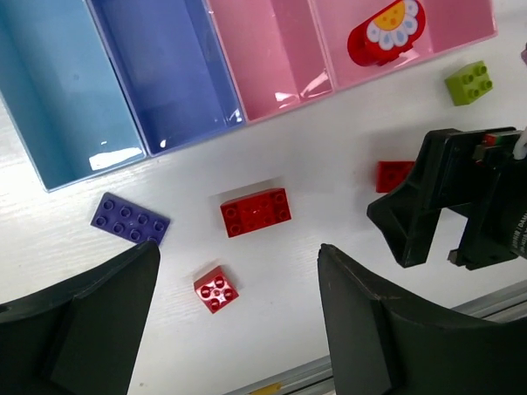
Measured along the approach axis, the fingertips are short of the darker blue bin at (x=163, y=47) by 21.5 cm.
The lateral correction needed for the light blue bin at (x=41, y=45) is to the left.
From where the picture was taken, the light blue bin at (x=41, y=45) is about 27.7 cm away.
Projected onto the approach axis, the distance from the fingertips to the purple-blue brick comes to 10.9 cm.
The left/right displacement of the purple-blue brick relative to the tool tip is 11.1 cm left.
